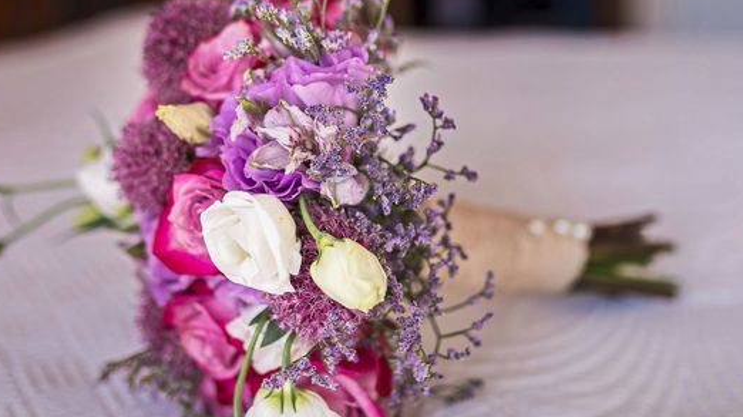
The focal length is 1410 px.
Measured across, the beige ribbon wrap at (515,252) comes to 5.1 cm.
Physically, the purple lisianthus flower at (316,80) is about 6.0 cm in length.
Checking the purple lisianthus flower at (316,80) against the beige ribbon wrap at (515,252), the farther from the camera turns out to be the beige ribbon wrap.
